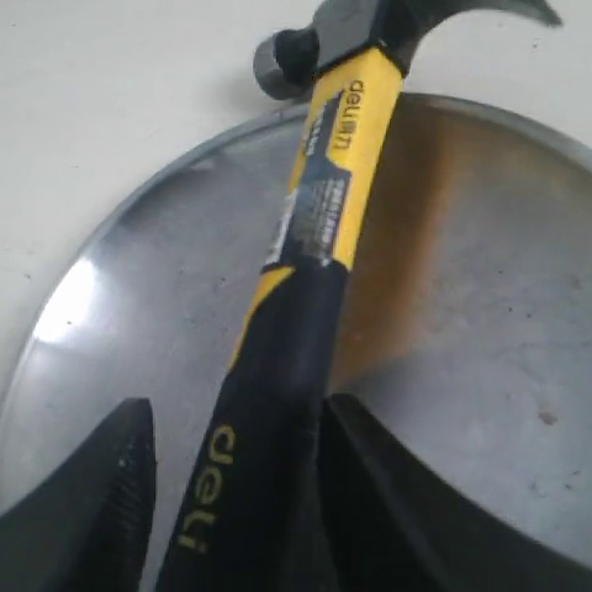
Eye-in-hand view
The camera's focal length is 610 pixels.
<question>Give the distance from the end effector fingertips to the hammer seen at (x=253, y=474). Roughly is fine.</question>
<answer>0.01 m</answer>
